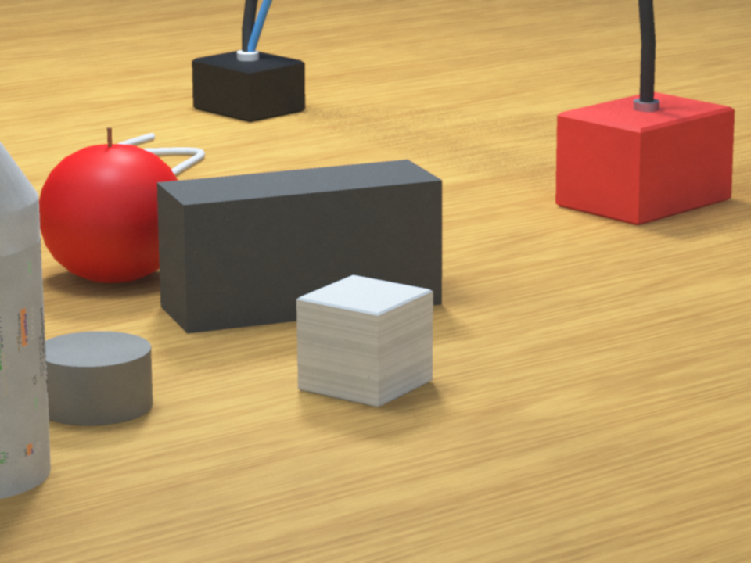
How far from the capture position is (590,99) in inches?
67.53

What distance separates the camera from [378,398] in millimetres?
1091

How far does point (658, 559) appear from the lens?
3.039 ft

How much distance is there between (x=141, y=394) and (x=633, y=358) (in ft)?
0.789

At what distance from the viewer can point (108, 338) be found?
1.103 meters

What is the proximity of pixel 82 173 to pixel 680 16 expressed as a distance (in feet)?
2.923

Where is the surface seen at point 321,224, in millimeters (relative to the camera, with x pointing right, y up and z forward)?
(-27, 29, 1209)

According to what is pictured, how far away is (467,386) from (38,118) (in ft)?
2.064

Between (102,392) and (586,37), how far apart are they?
95.0 centimetres

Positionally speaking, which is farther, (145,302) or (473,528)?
(145,302)

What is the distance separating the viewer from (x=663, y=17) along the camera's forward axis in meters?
2.021

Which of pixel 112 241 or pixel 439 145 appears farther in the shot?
pixel 439 145

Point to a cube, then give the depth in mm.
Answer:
(364, 340), 1087 mm

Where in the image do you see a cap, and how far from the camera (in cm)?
[98,378], 106.6 cm

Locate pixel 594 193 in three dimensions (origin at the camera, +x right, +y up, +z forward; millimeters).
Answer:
(127, 51, 1407)

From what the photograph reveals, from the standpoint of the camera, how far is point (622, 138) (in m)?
1.383

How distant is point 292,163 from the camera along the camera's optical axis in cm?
153.7

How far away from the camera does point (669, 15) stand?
203.1cm

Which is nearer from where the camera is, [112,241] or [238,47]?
[112,241]
